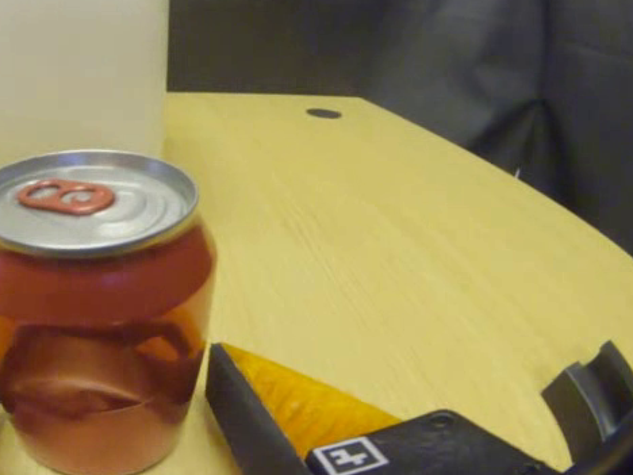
[request] distance camera the spot at (x=172, y=52)
Reply in plain English.
[reply] The picture puts the spot at (x=172, y=52) at a depth of 62.9 centimetres.
[request] Out of the dented red metal can located at (x=85, y=315) and the spot at (x=340, y=257), which is closer in? Reply in plain English.
[reply] The nearer to the camera, of the dented red metal can located at (x=85, y=315) and the spot at (x=340, y=257), is the dented red metal can located at (x=85, y=315).
[request] Which is closer: the spot at (x=148, y=451), the spot at (x=268, y=252)? Reply in plain English.
[reply] Between the spot at (x=148, y=451) and the spot at (x=268, y=252), the one more in the foreground is the spot at (x=148, y=451).
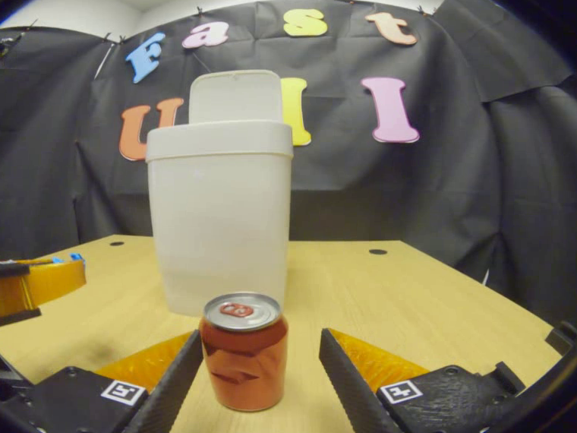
[request] distance camera the spot at (x=348, y=385)
Reply in plain English.
[reply] The picture puts the spot at (x=348, y=385) at a depth of 8.3 centimetres.
[request] Out of the desktop located at (x=419, y=312) and the black cloth wall located at (x=458, y=176), which is closer in? Reply in plain English.
[reply] The nearer to the camera, of the desktop located at (x=419, y=312) and the black cloth wall located at (x=458, y=176), is the desktop.
[request] Which is closer: the pop can located at (x=244, y=352), the spot at (x=313, y=233)? Reply in plain English.
[reply] Between the pop can located at (x=244, y=352) and the spot at (x=313, y=233), the one more in the foreground is the pop can located at (x=244, y=352).
